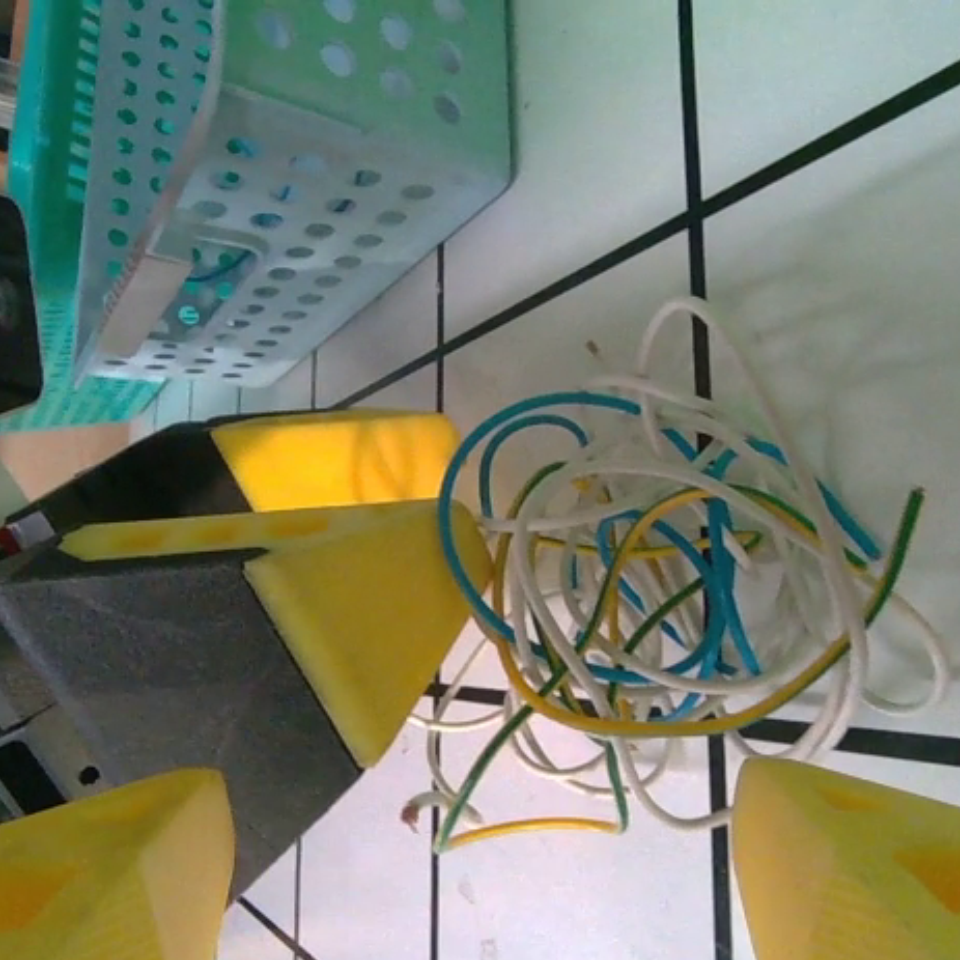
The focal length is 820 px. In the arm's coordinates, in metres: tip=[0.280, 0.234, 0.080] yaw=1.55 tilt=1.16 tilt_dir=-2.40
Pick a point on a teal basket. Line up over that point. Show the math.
Teal basket: pixel (57, 83)
Going straight down, the gripper lands at: (847, 779)
Offset right in the picture ≈ -0.253 m
Offset up in the picture ≈ 0.281 m
Picture right, in the arm's axes = (cos(yaw), sin(yaw)) = (cos(1.55), sin(1.55)) = (0.021, 1.000)
Picture up, in the arm's axes = (-sin(yaw), cos(yaw)) = (-1.000, 0.021)
Move = offset right × picture right + offset up × picture up = -0.253 × (0.021, 1.000) + 0.281 × (-1.000, 0.021) = (-0.286, -0.247) m
Goal = tip + move = (0.280, 0.234) + (-0.286, -0.247) = (-0.006, -0.013) m
Distance to move = √((-0.286)² + (-0.247)²) = 0.378 m
Lined up already (within 0.02 m)? 0.378 ≥ 0.02, so no
